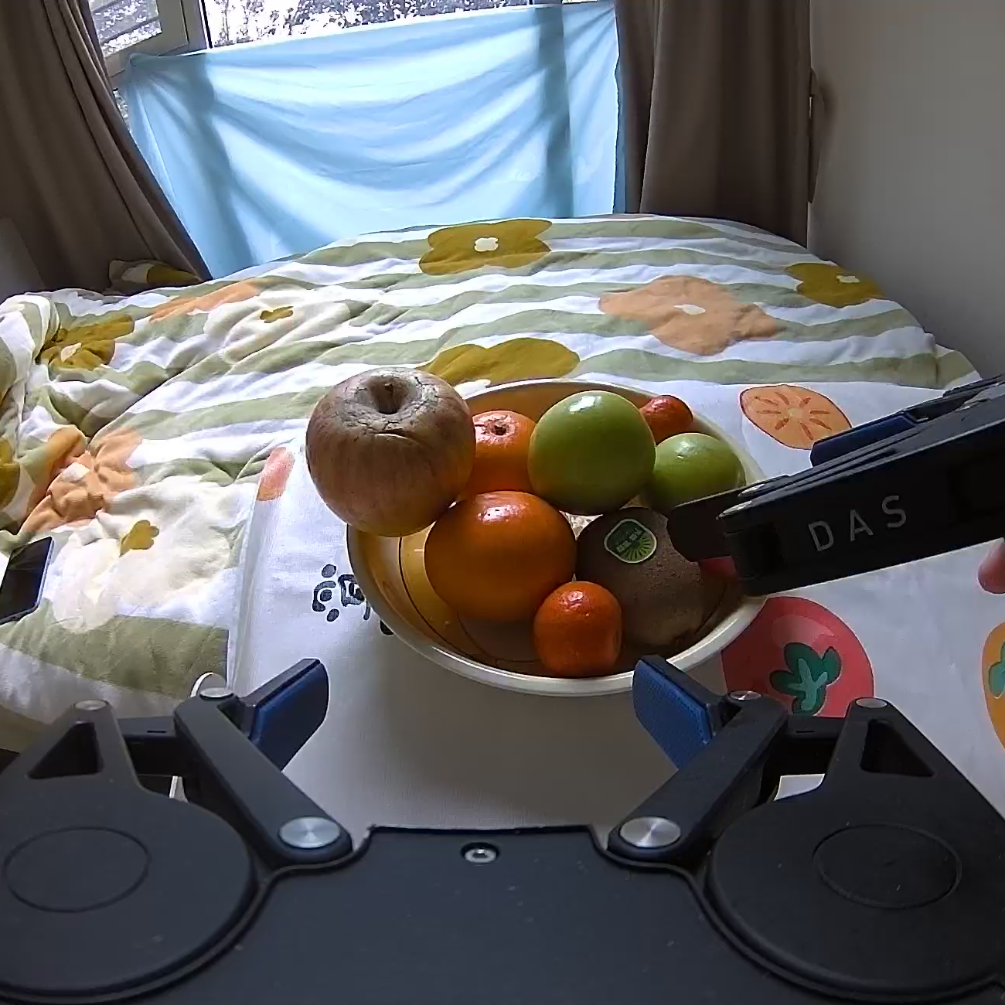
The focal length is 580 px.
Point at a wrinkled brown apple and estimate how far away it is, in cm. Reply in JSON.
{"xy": [391, 453], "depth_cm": 20.7}
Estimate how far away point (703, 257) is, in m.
0.97
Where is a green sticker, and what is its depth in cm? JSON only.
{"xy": [631, 543], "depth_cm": 22.2}
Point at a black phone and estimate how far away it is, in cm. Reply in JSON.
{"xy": [21, 580], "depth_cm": 55.1}
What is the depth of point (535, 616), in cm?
21.7
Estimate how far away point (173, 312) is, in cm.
95.3
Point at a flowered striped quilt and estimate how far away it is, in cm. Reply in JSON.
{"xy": [335, 308], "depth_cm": 93.7}
